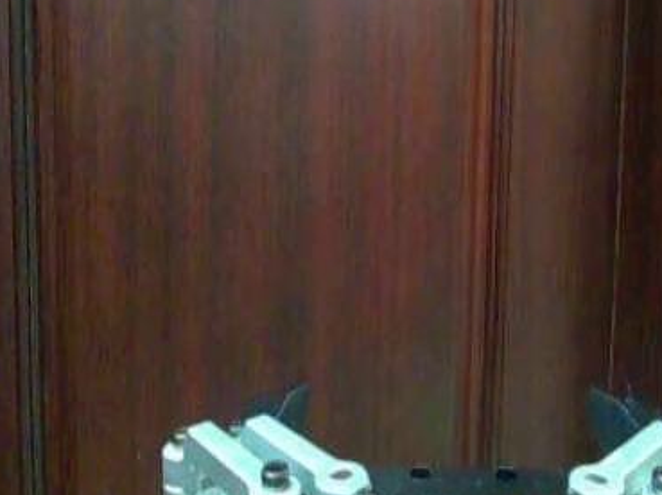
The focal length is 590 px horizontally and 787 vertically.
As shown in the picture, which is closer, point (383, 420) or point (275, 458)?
point (275, 458)

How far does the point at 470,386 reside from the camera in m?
0.60

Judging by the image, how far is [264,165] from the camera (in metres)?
0.57

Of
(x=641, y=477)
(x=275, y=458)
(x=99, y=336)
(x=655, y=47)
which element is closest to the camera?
(x=641, y=477)

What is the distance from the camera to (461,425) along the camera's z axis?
606 mm

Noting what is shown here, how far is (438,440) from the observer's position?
0.61m

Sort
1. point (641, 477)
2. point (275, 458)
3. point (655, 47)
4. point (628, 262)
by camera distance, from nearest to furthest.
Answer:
point (641, 477) → point (275, 458) → point (655, 47) → point (628, 262)

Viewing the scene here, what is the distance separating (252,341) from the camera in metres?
0.59

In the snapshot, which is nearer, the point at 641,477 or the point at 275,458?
the point at 641,477

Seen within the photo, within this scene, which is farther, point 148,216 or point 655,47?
point 148,216

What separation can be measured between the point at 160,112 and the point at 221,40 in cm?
7.5

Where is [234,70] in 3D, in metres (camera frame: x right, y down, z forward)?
(-0.088, -0.125, 0.563)

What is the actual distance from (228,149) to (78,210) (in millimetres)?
140

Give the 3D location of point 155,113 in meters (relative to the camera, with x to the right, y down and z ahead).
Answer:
(-0.159, -0.093, 0.566)

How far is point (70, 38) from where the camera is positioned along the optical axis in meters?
0.56

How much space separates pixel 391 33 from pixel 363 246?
159 mm

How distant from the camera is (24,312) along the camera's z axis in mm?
583

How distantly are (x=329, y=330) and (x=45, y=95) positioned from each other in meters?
0.30

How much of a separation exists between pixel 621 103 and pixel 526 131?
0.330ft

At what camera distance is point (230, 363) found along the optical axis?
59.5 cm

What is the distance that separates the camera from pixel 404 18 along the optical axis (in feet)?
1.83

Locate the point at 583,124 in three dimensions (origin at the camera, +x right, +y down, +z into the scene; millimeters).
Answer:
(261, -95, 569)

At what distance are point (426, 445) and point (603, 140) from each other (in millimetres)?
301
